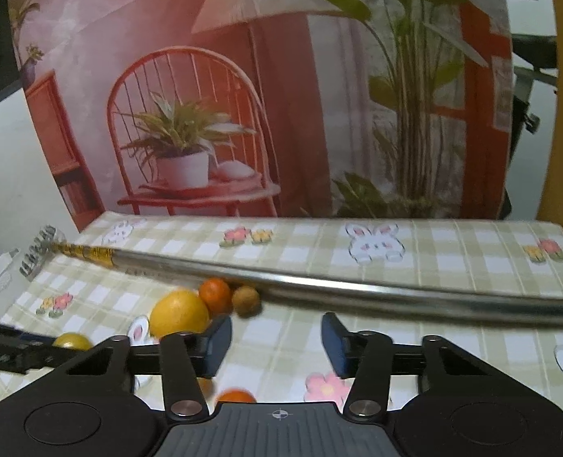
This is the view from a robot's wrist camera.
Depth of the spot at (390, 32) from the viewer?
435 millimetres.
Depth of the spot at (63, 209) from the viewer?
921 millimetres.
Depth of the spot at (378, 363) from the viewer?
75 millimetres.
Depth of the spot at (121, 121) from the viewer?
644 millimetres.
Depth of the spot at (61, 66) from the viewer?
569 millimetres.
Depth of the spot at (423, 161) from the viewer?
551 millimetres.
